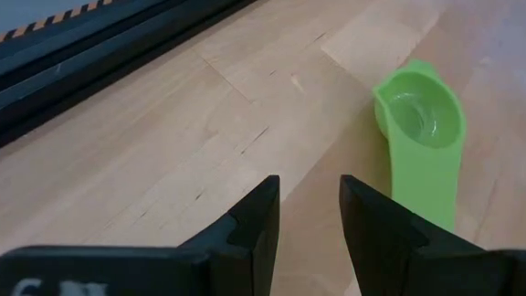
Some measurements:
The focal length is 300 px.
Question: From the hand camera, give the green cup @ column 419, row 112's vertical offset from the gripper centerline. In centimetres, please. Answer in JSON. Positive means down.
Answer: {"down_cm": -0.6}

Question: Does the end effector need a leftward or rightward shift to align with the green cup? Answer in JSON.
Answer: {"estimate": "right"}

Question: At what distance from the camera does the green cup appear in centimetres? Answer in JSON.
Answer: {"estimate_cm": 18.2}

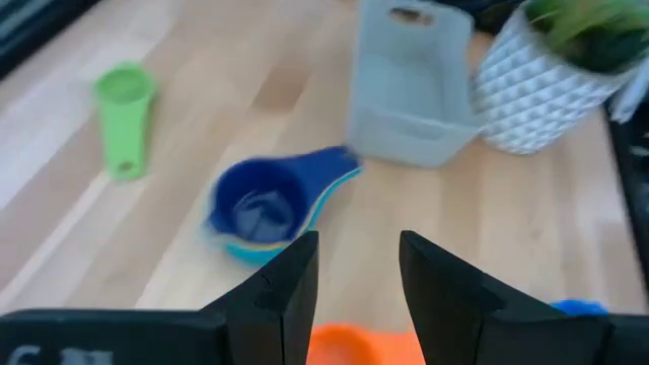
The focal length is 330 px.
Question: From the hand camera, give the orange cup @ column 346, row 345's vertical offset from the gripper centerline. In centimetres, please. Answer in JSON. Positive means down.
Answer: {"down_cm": 14.3}

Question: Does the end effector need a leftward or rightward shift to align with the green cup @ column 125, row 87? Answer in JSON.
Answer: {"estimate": "left"}

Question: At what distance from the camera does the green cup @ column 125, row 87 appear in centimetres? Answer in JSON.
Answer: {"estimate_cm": 34.6}

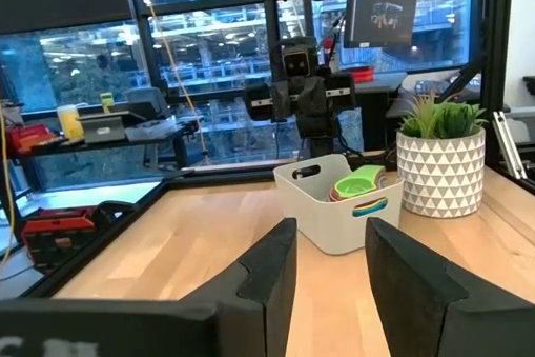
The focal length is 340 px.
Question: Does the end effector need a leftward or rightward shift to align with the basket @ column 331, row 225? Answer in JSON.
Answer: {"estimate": "right"}

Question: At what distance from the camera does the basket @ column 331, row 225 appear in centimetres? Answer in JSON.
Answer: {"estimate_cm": 44.4}

